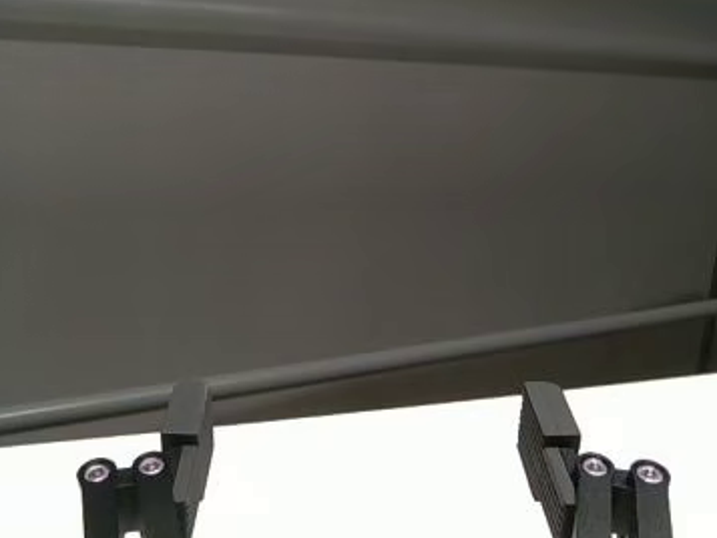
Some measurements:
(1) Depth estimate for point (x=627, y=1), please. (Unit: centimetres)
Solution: 111.8
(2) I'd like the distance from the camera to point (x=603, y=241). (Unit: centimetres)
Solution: 124.0
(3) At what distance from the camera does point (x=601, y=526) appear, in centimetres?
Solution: 13.6
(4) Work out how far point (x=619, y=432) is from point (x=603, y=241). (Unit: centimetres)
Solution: 77.6
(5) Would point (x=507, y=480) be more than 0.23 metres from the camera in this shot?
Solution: yes
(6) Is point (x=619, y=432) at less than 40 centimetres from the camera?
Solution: no
